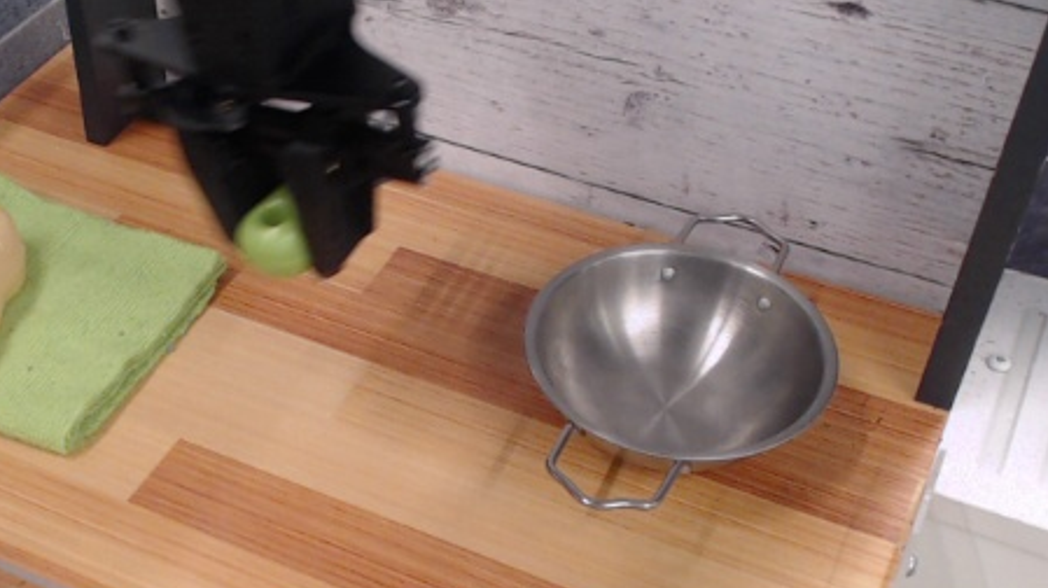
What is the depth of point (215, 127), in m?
0.41
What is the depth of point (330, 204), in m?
0.40
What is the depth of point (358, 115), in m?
0.40
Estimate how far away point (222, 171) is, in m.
0.42
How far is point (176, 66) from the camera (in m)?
0.40
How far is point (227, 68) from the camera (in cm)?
38.4
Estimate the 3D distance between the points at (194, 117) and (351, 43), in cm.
5.1
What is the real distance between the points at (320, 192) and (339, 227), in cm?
2.8
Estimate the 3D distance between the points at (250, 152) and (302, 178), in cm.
4.2
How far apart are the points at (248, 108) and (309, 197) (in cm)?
3.4
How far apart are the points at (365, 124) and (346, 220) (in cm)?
3.9
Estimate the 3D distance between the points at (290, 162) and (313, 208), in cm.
1.6
